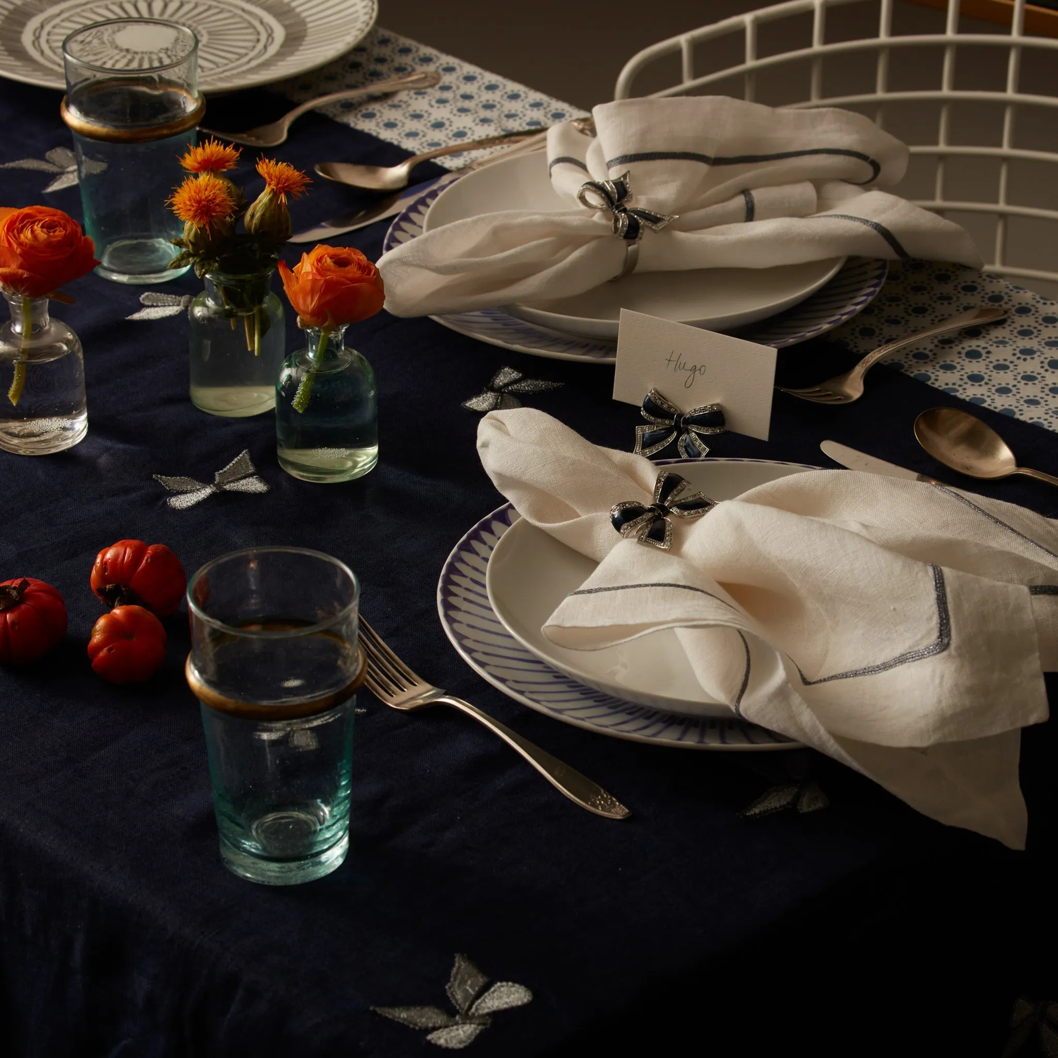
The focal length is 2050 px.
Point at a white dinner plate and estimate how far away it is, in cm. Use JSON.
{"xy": [635, 288], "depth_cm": 111.2}
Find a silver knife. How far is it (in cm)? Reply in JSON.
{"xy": [407, 195], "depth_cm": 122.1}
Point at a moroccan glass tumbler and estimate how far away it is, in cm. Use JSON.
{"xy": [278, 706], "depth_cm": 76.5}
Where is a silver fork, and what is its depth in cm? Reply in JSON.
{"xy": [428, 695], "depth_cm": 86.4}
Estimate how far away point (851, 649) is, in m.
0.82
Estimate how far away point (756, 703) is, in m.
0.80
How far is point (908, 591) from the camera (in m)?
0.82
